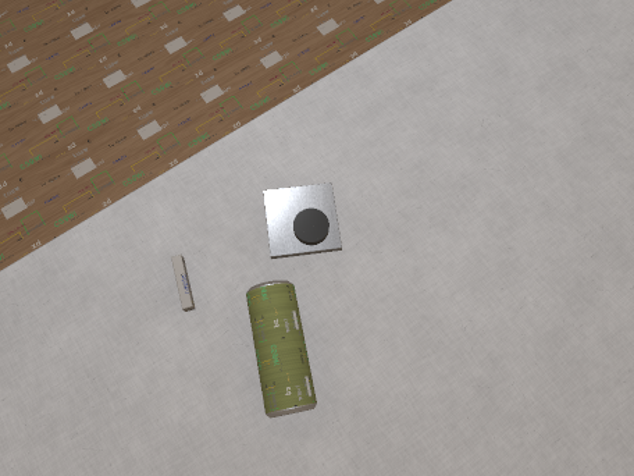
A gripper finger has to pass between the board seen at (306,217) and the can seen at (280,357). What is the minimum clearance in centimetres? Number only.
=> 4
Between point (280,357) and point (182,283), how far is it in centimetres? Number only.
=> 14
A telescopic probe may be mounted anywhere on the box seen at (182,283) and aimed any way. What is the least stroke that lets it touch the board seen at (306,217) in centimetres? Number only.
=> 10
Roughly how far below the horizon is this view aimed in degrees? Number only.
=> 71
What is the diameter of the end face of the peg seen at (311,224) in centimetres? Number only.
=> 4
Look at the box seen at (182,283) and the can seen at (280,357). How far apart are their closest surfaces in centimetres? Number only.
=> 6
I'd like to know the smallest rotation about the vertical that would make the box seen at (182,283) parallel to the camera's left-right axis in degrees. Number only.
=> 74
